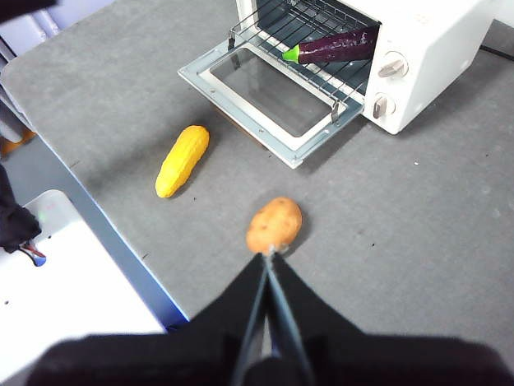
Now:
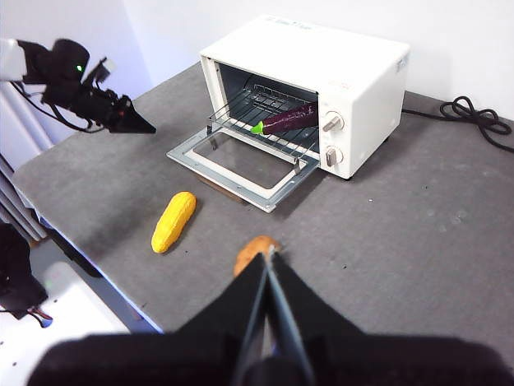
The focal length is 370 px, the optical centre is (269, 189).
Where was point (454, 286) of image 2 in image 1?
[496, 286]
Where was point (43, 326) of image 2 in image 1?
[36, 264]
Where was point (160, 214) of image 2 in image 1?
[168, 149]
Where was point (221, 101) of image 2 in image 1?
[250, 7]
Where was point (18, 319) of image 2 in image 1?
[9, 253]
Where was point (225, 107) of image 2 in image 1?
[254, 15]
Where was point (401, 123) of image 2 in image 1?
[473, 63]
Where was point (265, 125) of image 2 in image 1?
[302, 52]
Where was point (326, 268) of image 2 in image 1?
[352, 243]
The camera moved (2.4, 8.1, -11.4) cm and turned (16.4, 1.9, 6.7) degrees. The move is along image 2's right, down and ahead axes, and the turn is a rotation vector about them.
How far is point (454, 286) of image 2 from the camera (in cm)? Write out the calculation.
Match in image 1: (496, 286)
Lens distortion: small
Corrected for the turn = (496, 286) rotated by (-16.4, -1.9, -6.7) degrees = (521, 377)
Shift in y = 377 - 286 = 91 px
Pixels from centre = 377 - 189 = 188 px
Depth = (focal length * move down - pixels from centre * move ahead) / shift = (370 * 8.1 - 188 * (-11.4)) / 91 = (2997 - (-2143.2)) / 91 = 5140.2 / 91 = 56.5 cm
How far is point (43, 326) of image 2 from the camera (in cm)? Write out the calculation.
Match in image 1: (36, 264)
Lens distortion: small
Corrected for the turn = (36, 264) rotated by (-16.4, -1.9, -6.7) degrees = (7, 421)
Shift in y = 421 - 326 = 95 px
Pixels from centre = 421 - 189 = 232 px
Depth = (focal length * move down - pixels from centre * move ahead) / shift = (370 * 8.1 - 232 * (-11.4)) / 95 = (2997 - (-2644.8)) / 95 = 5641.8 / 95 = 59.4 cm
